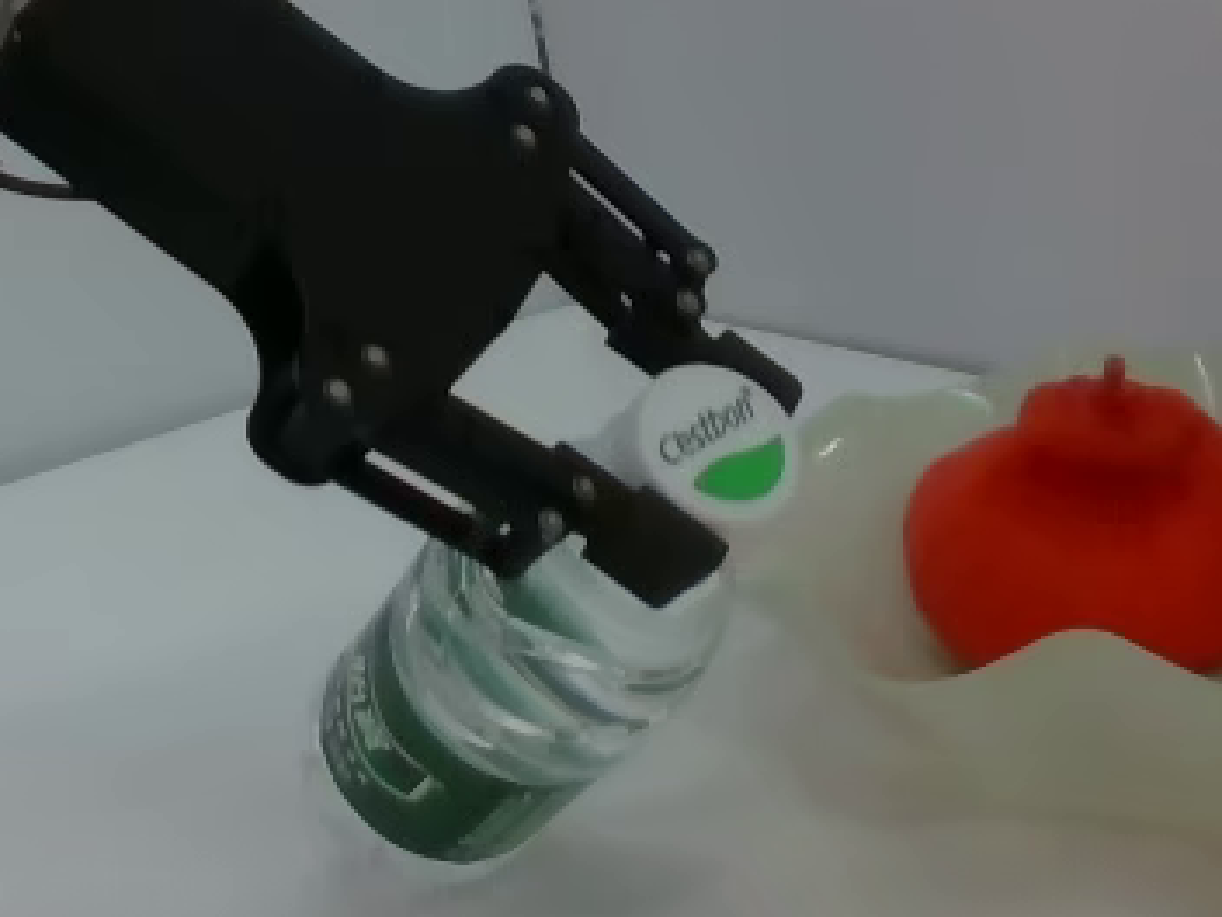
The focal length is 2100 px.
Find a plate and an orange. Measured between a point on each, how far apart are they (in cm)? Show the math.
Plate: pixel (1126, 699), depth ≈ 47.4 cm
Orange: pixel (1088, 522), depth ≈ 51.0 cm
Gap across the image ≈ 3.7 cm
Depth gap = 51.0 - 47.4 = 3.6 cm
Straight-line distance = √(gap across the image² + depth gap²) = √(3.7² + 3.6²) = 5.2 cm
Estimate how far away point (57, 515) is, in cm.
86.6
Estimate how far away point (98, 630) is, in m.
0.722
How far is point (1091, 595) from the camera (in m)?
0.505
